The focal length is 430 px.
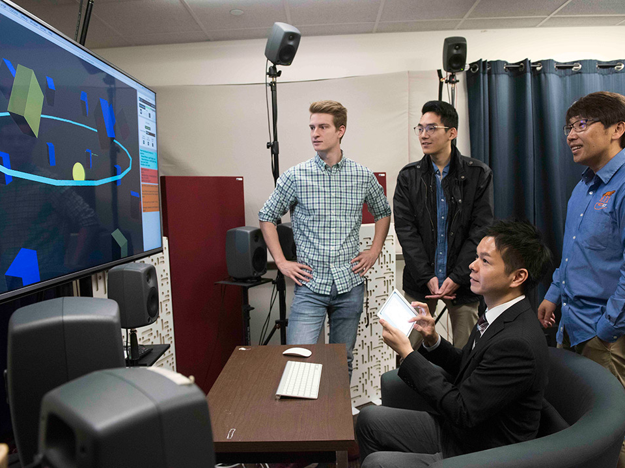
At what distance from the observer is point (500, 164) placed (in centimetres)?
347

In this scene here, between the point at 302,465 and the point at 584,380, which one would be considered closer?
the point at 584,380

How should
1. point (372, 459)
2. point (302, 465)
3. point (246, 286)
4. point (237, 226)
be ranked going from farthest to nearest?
point (237, 226)
point (246, 286)
point (302, 465)
point (372, 459)

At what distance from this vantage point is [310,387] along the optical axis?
1380 millimetres

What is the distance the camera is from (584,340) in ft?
5.59

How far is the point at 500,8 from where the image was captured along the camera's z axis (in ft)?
10.5

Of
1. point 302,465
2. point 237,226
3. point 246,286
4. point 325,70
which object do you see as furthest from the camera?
point 325,70

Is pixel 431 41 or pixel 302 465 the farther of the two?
pixel 431 41

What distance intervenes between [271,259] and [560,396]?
8.37 feet

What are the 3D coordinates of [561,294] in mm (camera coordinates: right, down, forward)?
(1091, 267, 1871)

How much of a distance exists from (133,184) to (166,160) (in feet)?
6.15

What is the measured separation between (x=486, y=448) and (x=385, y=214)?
1.39 m

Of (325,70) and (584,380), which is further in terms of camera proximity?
(325,70)

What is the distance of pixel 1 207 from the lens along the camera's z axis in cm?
118

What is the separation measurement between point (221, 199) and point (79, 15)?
140cm

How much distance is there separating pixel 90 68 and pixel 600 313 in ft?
7.16

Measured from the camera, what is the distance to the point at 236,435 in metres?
1.13

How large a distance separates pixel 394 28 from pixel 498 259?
2.80m

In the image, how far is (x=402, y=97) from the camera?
357 cm

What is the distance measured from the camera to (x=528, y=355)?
1.21m

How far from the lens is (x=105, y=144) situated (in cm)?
171

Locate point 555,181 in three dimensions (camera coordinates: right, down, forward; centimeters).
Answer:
(195, -42, 342)

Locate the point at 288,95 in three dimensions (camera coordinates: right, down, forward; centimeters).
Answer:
(-20, -118, 364)
